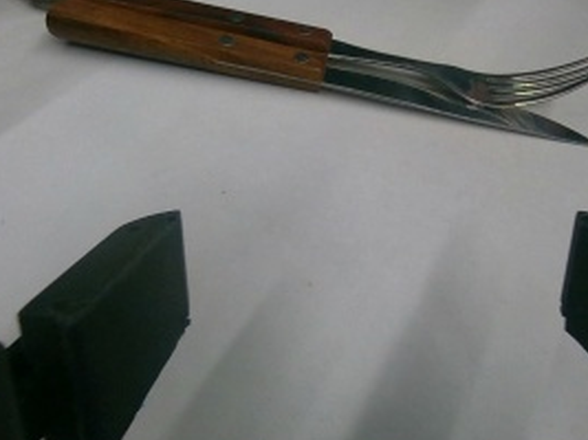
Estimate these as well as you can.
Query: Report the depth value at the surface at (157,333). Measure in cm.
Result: Depth: 8.2 cm.
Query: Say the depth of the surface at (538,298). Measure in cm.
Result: Depth: 13.9 cm.
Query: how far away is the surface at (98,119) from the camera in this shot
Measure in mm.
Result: Depth: 163 mm.
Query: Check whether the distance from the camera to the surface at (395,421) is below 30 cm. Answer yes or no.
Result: yes
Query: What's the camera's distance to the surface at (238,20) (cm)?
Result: About 18.1 cm from the camera.
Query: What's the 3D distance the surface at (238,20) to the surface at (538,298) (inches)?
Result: Close to 5.6 in.
